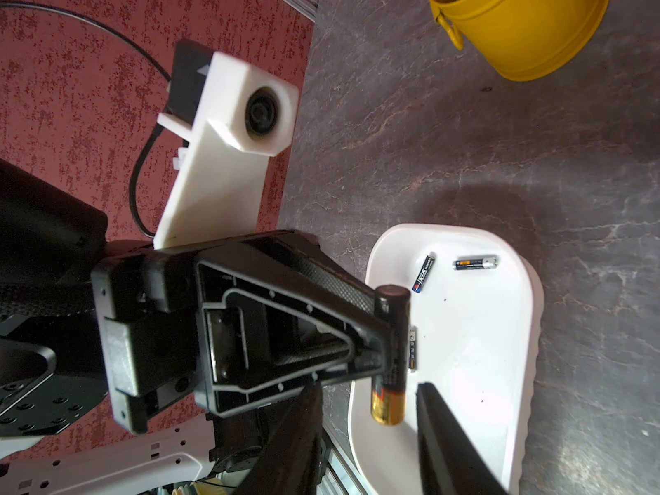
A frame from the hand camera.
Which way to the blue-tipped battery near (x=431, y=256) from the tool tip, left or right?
Easy: right.
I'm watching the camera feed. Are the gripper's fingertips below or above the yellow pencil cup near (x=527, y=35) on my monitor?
The gripper's fingertips appear below the yellow pencil cup near (x=527, y=35) in the photo.
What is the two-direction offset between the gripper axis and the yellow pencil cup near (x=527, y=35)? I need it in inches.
Move the gripper 4.8 inches right and 4.9 inches up.
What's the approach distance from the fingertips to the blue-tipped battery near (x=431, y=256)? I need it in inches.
About 8.3 inches along the axis.
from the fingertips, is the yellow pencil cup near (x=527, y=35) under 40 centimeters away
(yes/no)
Yes.
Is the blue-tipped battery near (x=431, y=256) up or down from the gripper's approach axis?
Go down.
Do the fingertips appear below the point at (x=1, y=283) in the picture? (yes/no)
Yes.
